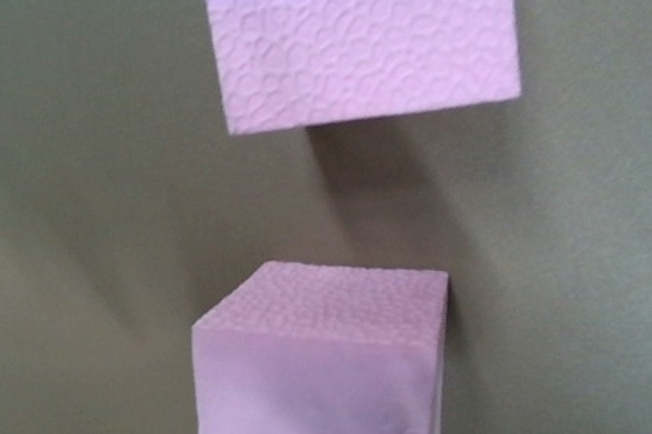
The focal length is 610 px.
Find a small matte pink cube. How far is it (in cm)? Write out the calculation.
Position in the image: (322, 416)
Edge pixels: (196, 412), (438, 427)
Size in the image = √((438 − 196)² + (427 − 412)²) = 242 px
Real size ≈ 5.9 cm
Depth = focal length × real size ÷ size in the image = 610 × 5.9 ÷ 242 = 14.9 cm
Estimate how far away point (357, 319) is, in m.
0.149
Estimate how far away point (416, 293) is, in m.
0.169
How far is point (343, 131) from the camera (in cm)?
18.5
